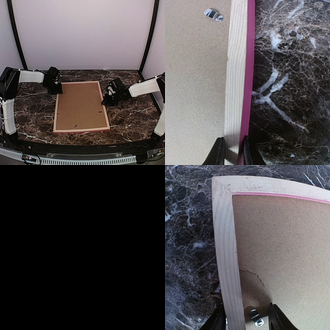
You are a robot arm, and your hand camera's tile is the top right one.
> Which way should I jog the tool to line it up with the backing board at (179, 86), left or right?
left
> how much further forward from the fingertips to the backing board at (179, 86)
6 cm
